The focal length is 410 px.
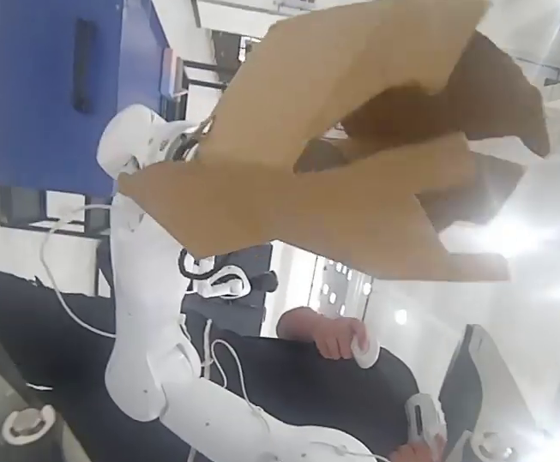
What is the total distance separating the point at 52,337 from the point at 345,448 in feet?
1.993

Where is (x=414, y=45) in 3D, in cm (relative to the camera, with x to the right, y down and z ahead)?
(4.5, -6.1, 15.0)

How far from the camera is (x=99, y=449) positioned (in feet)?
2.211

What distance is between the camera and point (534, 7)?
5482 mm

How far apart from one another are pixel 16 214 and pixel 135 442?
157.9cm

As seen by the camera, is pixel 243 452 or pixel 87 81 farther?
pixel 87 81

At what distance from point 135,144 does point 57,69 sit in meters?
0.414

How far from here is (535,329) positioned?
206.26 inches

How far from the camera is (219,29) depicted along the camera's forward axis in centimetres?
665.2

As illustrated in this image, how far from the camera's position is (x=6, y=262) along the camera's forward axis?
1.895 m

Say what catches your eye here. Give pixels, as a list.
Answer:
- carton [336, 201]

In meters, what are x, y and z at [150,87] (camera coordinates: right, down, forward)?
(-0.309, -0.338, 1.037)

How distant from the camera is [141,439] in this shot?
67.7cm

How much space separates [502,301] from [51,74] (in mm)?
6066

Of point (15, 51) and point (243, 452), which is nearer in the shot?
point (243, 452)

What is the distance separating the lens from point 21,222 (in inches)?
73.41

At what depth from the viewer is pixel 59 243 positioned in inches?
100.43
